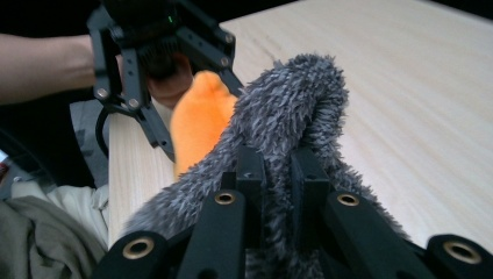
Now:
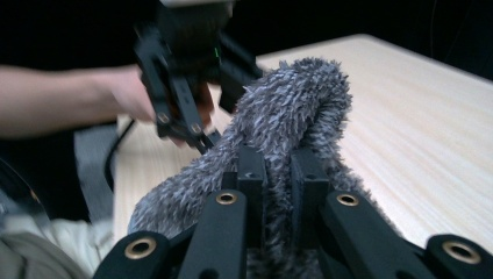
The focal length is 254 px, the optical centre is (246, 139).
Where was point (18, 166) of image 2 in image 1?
[15, 135]
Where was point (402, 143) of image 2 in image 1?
[403, 96]
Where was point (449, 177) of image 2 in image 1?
[450, 128]
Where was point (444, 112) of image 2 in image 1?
[451, 61]
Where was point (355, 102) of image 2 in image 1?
[355, 56]
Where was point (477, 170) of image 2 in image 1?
[480, 120]
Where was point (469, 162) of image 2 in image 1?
[472, 112]
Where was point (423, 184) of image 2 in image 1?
[422, 136]
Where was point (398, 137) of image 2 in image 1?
[399, 90]
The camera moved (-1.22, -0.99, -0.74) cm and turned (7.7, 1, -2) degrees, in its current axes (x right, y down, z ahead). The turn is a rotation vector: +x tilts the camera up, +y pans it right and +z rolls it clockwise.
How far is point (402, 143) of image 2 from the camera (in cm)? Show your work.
In image 1: (403, 96)
Lens distortion: small
With the camera's turn undone = (403, 96) rotated by (-7.7, -1, 2) degrees = (396, 136)
Parallax in y = 136 - 143 = -7 px, too small to triangulate
Depth by eye ≈ 32.5 cm
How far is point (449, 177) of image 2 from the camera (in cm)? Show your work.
In image 1: (450, 128)
Lens distortion: small
With the camera's turn undone = (450, 128) rotated by (-7.7, -1, 2) degrees = (443, 169)
Parallax in y = 169 - 177 = -8 px, too small to triangulate
Depth by eye ≈ 27.7 cm
